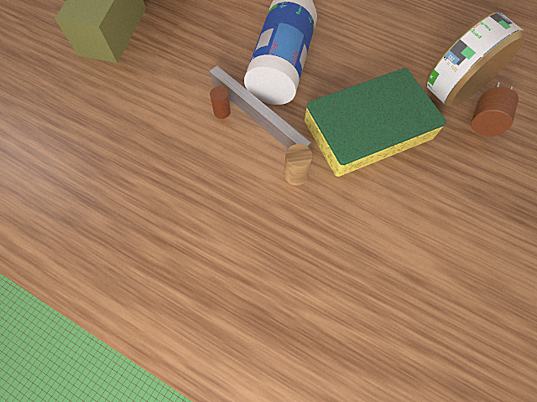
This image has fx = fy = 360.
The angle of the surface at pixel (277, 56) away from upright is 83°.
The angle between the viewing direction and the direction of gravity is 23°.
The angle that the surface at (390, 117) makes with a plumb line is 90°.
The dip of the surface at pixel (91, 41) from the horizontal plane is 90°.
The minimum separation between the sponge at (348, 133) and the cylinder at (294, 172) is 0.9 inches.
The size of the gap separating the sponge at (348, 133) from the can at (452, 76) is 0.3 inches.
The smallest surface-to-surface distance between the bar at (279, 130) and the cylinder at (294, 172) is 0.2 inches.
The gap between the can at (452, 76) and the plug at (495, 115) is 0.3 inches.
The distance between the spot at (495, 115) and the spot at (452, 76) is 2.3 inches.
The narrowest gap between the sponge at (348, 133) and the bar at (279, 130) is 0.5 inches.
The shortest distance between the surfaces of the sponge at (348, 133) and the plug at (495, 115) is 1.4 inches.
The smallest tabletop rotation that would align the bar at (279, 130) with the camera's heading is 46°.
